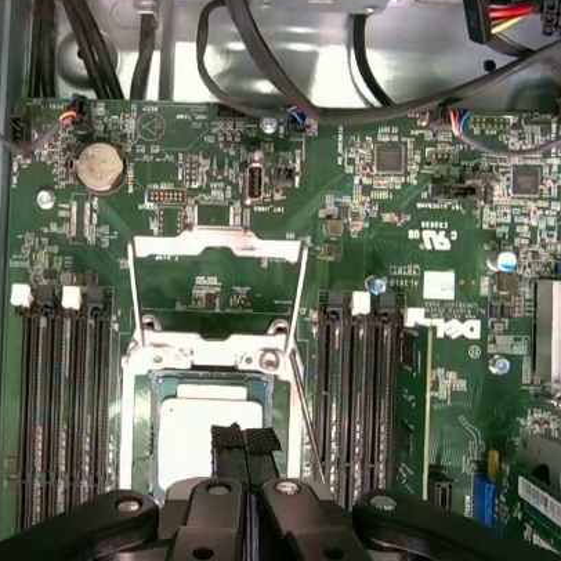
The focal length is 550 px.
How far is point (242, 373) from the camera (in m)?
0.227
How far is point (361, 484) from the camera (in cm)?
22.7
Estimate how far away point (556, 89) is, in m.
0.246
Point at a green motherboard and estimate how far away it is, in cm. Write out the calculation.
Location: (384, 250)
Edge pixels: (6, 319), (538, 319)
Span in the image = 538 - 6 = 532 px
True span ≈ 22.5 cm
Distance from the camera = focal length × true span / span in the image = 550 × 22.5 / 532 = 23.3 cm
